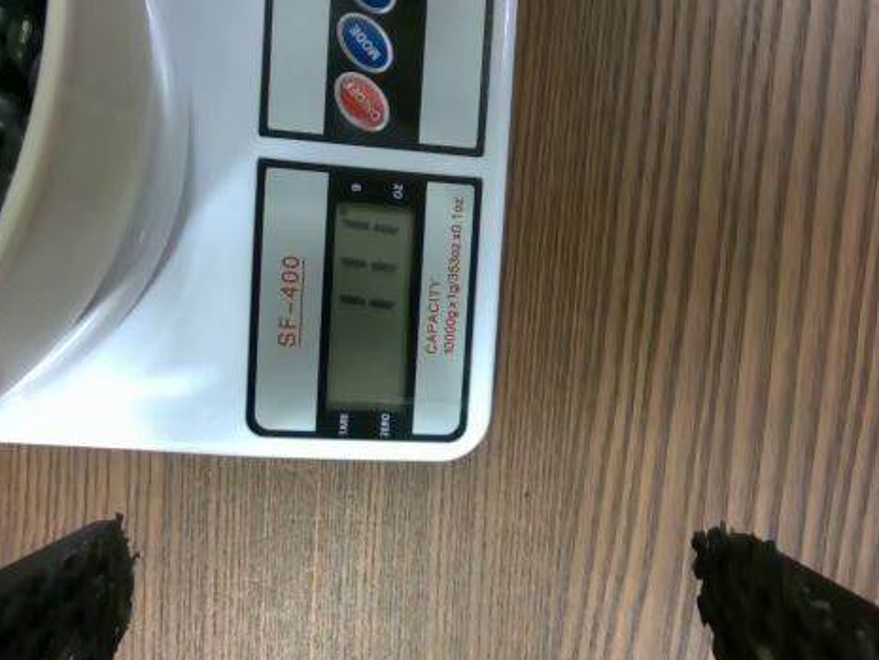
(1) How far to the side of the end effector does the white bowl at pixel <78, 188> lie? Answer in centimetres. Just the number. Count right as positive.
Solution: -4.6
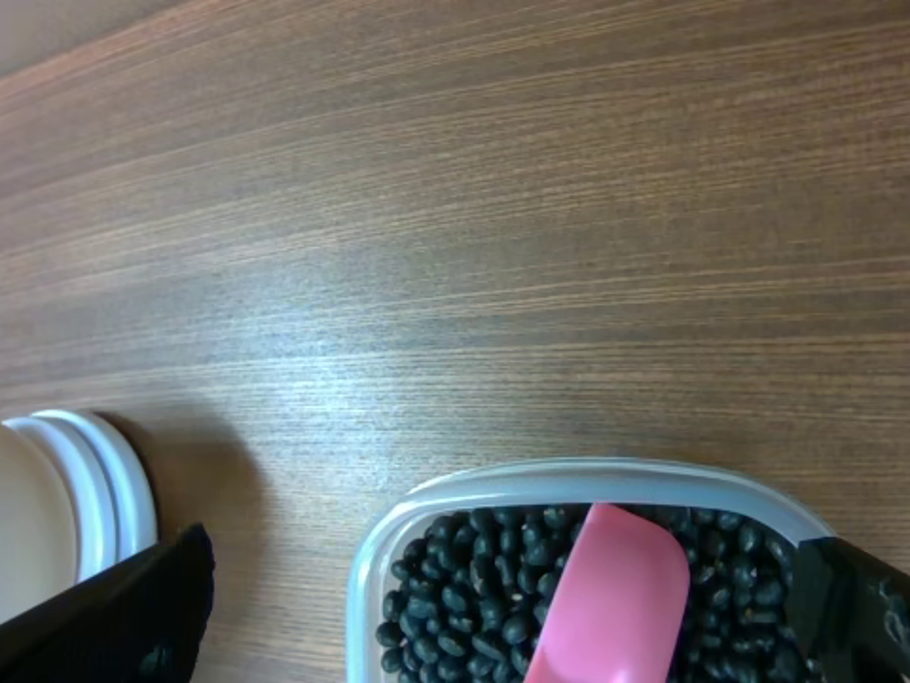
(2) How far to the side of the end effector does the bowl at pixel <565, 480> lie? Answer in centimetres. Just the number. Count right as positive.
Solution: 1.6
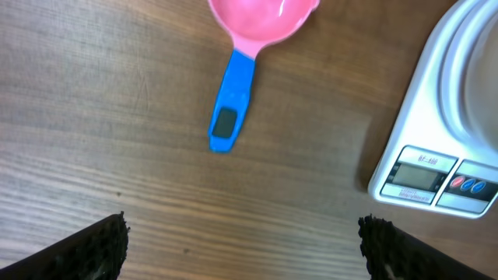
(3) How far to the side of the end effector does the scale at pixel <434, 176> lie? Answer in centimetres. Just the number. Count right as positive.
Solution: 18.2
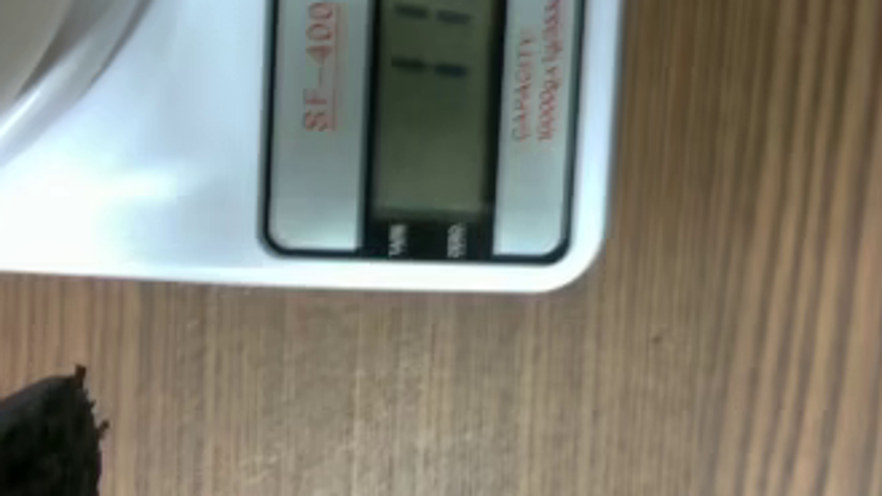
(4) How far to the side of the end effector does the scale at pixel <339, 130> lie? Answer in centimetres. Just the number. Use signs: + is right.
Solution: -3.2
